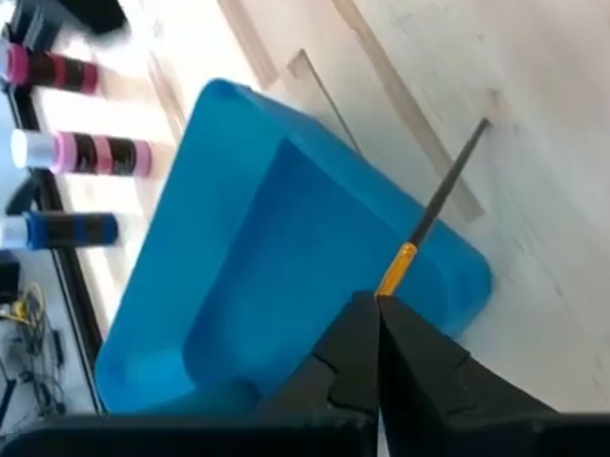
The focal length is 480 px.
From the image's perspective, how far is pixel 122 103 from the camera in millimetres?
461

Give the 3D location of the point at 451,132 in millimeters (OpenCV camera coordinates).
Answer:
(75, -49, 242)

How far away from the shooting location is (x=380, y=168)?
0.27m

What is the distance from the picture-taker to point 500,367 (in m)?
0.23

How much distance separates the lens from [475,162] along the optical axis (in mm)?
233

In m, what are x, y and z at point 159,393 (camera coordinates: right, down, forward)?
(-0.112, 0.128, 0.376)

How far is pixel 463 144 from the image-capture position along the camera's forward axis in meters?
0.24

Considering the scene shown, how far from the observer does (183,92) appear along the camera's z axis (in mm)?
396

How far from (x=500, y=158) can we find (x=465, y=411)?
192 mm

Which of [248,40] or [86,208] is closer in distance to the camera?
[248,40]

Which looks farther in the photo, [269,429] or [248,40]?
[248,40]

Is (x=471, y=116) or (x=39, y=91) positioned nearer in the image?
(x=471, y=116)

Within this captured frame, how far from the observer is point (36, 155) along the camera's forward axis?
0.37 meters

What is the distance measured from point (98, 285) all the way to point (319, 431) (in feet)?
1.69

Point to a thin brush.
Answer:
[428, 218]

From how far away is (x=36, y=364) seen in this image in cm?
293.0

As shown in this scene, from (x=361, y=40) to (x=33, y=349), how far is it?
324.3 centimetres

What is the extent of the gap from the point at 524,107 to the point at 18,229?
398 millimetres
